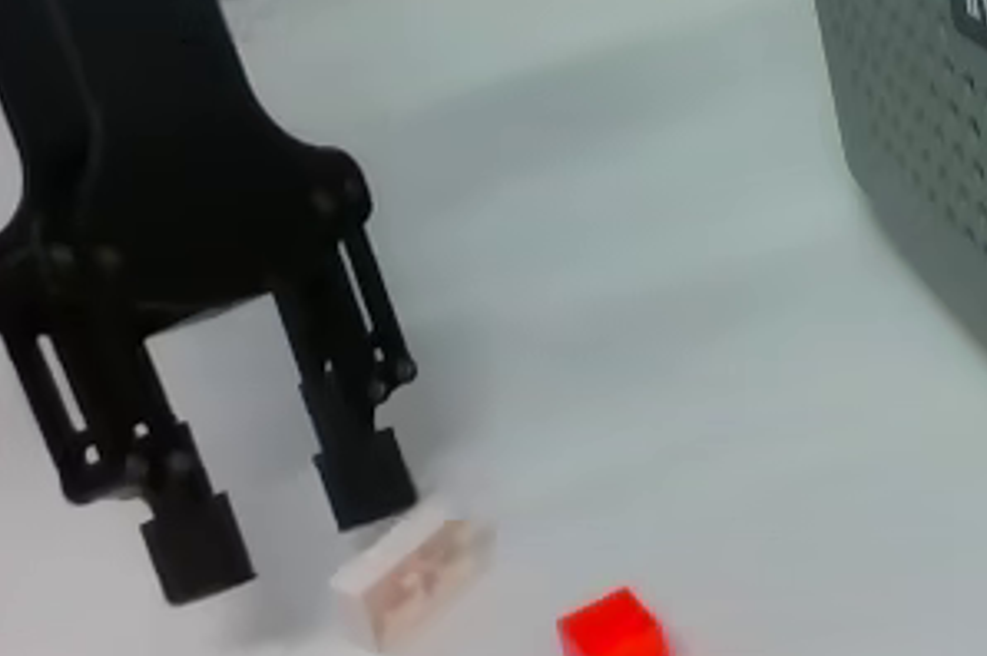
breadth of the small white block at 412,574: 2 centimetres.
depth reading for the small white block at 412,574: 43 centimetres.
